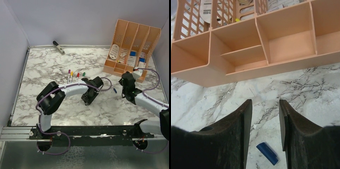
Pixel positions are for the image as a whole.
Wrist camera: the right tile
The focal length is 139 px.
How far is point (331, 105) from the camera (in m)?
0.227
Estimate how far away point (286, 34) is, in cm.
25.1
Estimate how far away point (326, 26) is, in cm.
23.9
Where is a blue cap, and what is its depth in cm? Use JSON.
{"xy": [267, 153], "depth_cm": 22.6}
